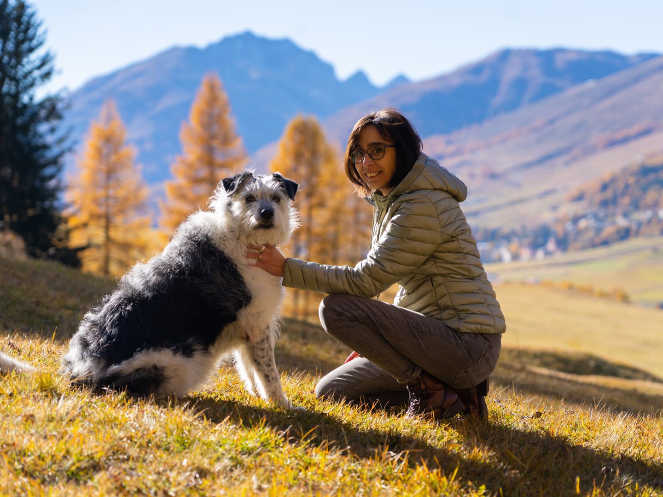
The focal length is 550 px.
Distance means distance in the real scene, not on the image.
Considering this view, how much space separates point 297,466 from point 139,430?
117cm

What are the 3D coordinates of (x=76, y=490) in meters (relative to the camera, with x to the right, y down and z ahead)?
(-1.53, 1.45, 3.35)

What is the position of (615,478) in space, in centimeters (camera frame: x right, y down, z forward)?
(227, 184, 434)

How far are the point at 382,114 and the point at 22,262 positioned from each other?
13.8 m

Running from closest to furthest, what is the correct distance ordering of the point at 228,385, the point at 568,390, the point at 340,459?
the point at 340,459 → the point at 228,385 → the point at 568,390

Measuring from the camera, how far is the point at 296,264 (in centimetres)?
550

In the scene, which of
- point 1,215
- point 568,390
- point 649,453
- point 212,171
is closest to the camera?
point 649,453

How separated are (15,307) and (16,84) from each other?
22.8 meters

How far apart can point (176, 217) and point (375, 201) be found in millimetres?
31067

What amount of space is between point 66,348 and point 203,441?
4.01 metres

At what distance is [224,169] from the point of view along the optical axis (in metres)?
35.1

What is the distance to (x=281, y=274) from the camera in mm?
5576

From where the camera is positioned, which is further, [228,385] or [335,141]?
[335,141]

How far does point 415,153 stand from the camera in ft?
18.1

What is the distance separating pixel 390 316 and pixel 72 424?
2820mm

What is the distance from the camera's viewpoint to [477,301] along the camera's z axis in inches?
214

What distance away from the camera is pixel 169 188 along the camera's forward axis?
3489 centimetres

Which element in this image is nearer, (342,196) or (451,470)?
(451,470)

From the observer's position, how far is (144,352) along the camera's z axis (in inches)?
194

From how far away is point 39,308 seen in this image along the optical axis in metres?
11.8

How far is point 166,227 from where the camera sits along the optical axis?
3606 cm

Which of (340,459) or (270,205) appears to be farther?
(270,205)

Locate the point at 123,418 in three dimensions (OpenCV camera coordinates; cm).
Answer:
(-155, 127, 417)
